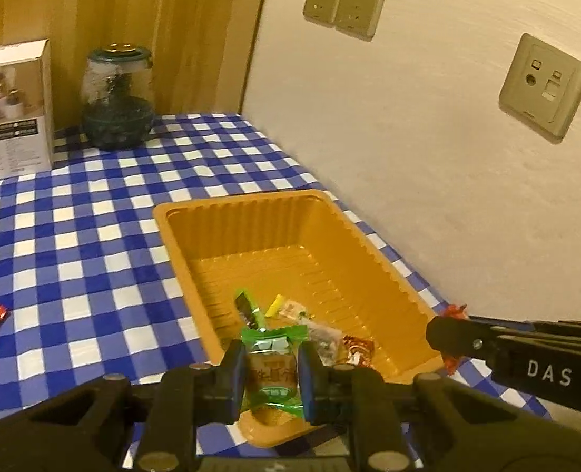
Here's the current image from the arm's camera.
What's the distance between the orange tray located at x=232, y=216 and the white box located at x=8, y=110? Measure in inches. Reply in plain English.
=> Measured in 3D, the distance from the orange tray located at x=232, y=216 to the white box located at x=8, y=110 is 14.2 inches.
Assess if the green-wrapped candy located at x=272, y=374 is at a larger distance from the camera than the orange tray located at x=232, y=216. True or false?
=> False
Could you check if the white box located at x=8, y=110 is closer to the camera than 10 inches? True or false?
=> False
What's the camera's distance to pixel x=258, y=159? Measure in inches. Reply in plain English.
=> The camera is separated from pixel x=258, y=159 by 26.1 inches.
From where this photo was taken, how far away is pixel x=217, y=195? Measure in inches. Reply in plain English.
=> The estimated depth of pixel x=217, y=195 from the camera is 21.7 inches.
Say the depth of pixel x=127, y=237. Measure in inches. Reply in plain English.
=> From the viewpoint of this photo, pixel x=127, y=237 is 17.4 inches away.
distance from camera to pixel x=182, y=193? Measure in inches. Reply in plain English.
=> The depth of pixel x=182, y=193 is 21.1 inches.
